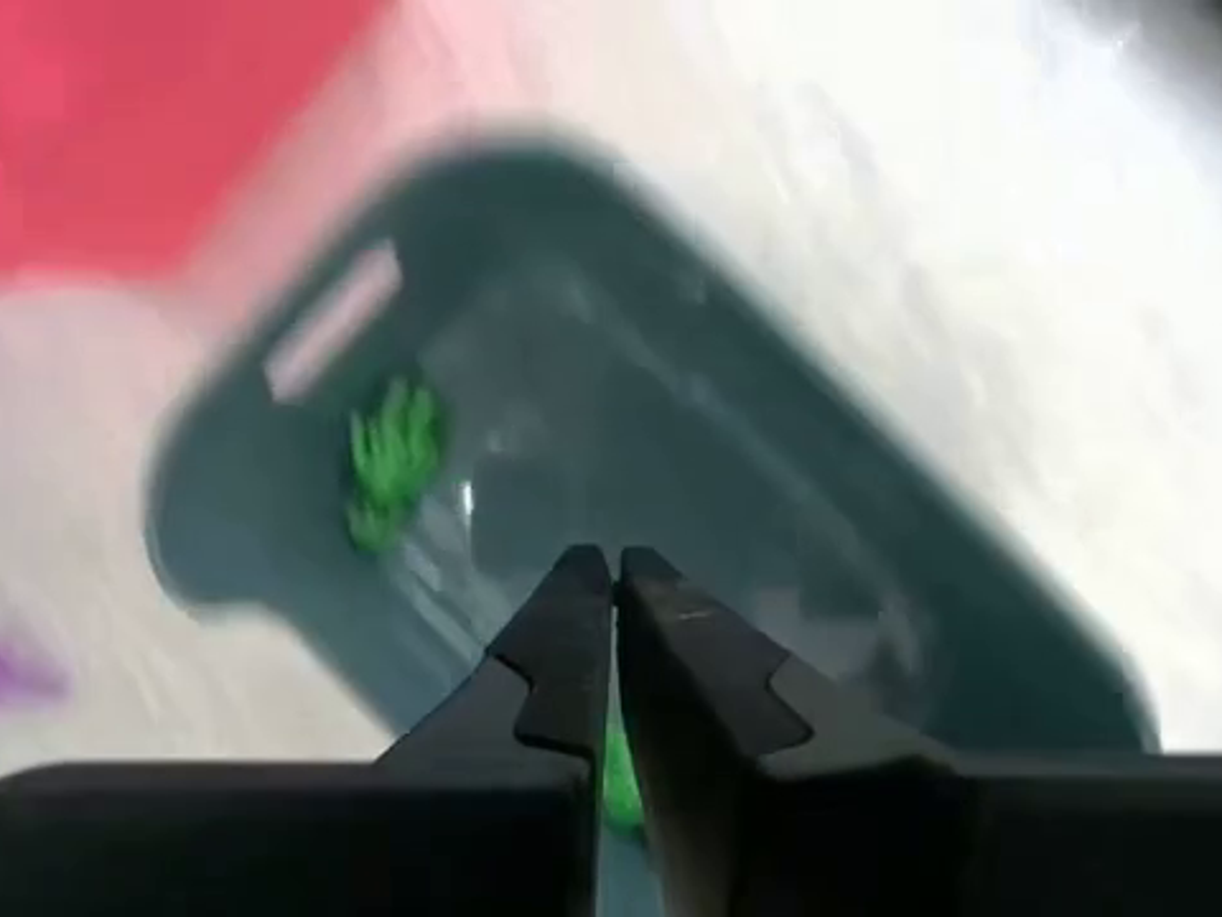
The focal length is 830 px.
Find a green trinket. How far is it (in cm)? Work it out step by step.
Position in the image: (395, 459)
Opposite edges: (391, 549), (399, 379)
Size in the image = sqrt((399 - 391)^2 + (549 - 379)^2) = 170 px
Real size: about 3.9 cm
Depth = focal length * real size / size in the image = 830 * 3.9 / 170 = 19.0 cm
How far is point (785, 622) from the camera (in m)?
0.18
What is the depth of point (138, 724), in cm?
20.8
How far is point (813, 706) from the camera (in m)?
0.07
